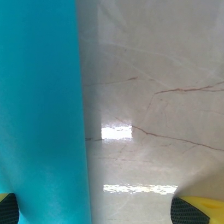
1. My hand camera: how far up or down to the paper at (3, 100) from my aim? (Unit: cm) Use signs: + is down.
-4.6
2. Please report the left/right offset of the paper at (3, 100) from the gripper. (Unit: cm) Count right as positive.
-3.3
